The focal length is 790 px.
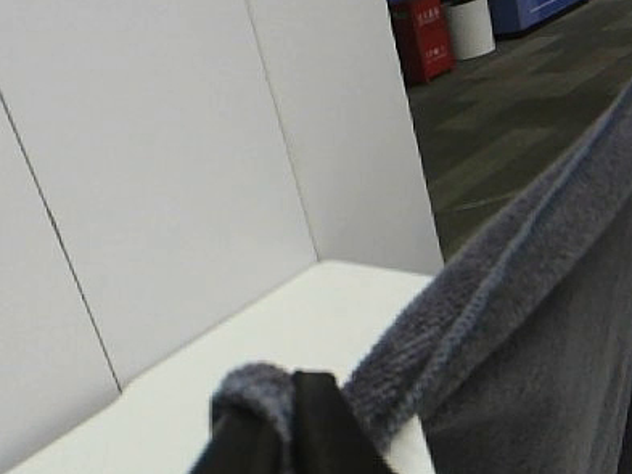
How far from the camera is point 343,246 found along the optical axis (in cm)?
140.9

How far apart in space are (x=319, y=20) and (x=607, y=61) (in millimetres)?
4060

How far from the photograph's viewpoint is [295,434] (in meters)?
0.099

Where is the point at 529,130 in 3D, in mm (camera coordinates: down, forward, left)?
(-544, 4104, -1091)

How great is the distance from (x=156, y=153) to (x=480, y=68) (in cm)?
477.5

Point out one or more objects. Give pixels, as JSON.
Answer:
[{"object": "towel", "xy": [542, 408]}]

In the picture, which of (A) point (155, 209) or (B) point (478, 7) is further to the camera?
(B) point (478, 7)

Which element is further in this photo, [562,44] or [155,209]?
[562,44]

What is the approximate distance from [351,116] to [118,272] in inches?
21.52

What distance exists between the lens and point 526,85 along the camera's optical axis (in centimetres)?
489.4

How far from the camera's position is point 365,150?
144.9cm

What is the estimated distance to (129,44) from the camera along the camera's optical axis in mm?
1065

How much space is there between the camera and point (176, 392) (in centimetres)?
102.8

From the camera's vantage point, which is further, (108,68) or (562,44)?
(562,44)

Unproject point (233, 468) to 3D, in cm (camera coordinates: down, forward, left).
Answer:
(2.6, 8.9, 0.9)

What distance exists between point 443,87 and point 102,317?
462.1cm

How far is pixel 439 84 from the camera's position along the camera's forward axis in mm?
5442

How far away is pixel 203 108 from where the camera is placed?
3.805 ft
